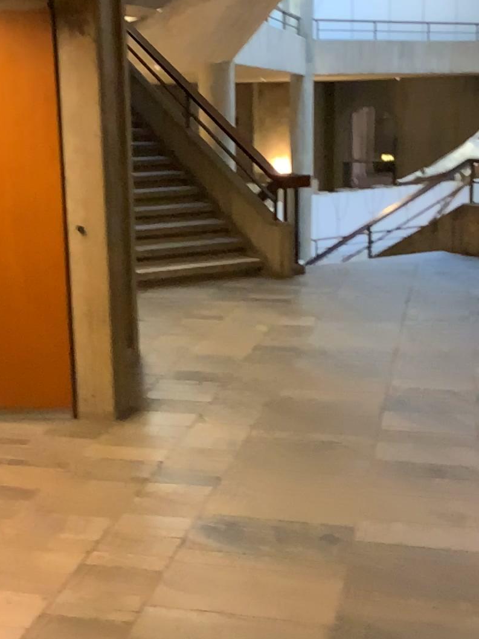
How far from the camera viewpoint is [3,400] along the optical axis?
193 inches

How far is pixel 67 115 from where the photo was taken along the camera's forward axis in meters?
4.53

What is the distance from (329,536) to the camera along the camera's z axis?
3.50 meters

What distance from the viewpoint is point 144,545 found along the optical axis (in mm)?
3441

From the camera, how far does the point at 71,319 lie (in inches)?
188

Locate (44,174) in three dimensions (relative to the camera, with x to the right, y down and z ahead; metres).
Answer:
(-0.95, -0.71, 4.64)

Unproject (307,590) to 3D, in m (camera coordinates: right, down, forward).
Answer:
(0.22, 0.87, 3.12)

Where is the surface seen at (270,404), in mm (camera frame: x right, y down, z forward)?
(159, 436, 4939)

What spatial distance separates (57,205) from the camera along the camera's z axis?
4.66 metres

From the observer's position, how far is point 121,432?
4616mm

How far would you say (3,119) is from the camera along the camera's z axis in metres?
4.57

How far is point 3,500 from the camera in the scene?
3826 millimetres
